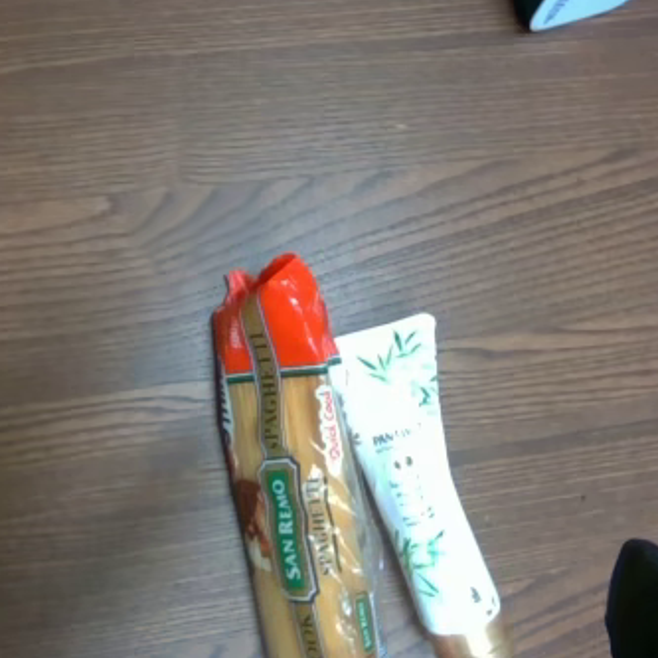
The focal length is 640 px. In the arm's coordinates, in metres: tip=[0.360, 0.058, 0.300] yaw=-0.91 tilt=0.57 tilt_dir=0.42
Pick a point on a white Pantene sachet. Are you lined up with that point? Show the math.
White Pantene sachet: pixel (386, 372)
Going straight down, the gripper lands at: (188, 447)
Offset right in the image ≈ 0.115 m
Offset up in the image ≈ 0.046 m
Image right, in the arm's axes = (cos(yaw), sin(yaw)) = (cos(-0.91), sin(-0.91)) = (0.614, -0.790)
Image up, in the arm's axes = (-sin(yaw), cos(yaw)) = (0.790, 0.614)
Move = offset right × image right + offset up × image up = 0.115 × (0.614, -0.790) + 0.046 × (0.790, 0.614) = (0.107, -0.063) m
New position = tip + move = (0.360, 0.058) + (0.107, -0.063) = (0.467, -0.005) m
Length of the move = √(0.107² + (-0.063)²) = 0.124 m
Lined up (within 0.02 m)? 0.124 ≥ 0.02, so no
